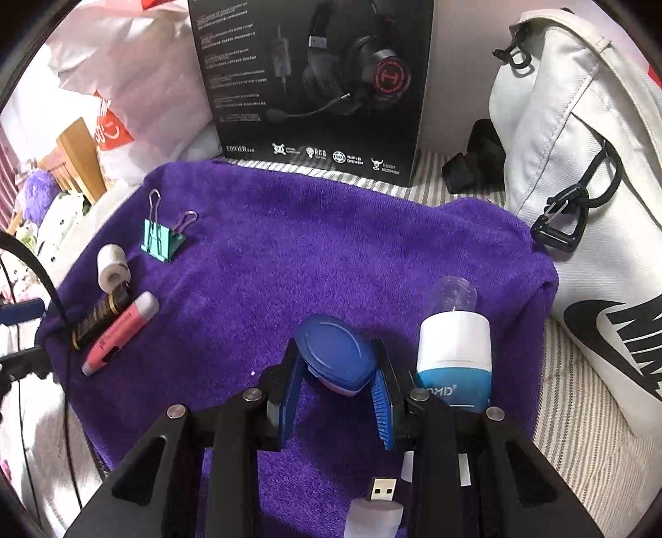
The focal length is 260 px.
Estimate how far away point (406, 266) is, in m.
0.152
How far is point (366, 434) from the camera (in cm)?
10.5
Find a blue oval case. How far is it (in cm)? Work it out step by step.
Location: (339, 355)
Endpoints: (314, 375), (355, 330)
Apparent span = √((355 - 314)² + (375 - 330)²) = 61 px
True span ≈ 2.4 cm
Depth = focal length · true span / apparent span = 260 · 2.4 / 61 = 10.2 cm
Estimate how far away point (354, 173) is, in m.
0.219
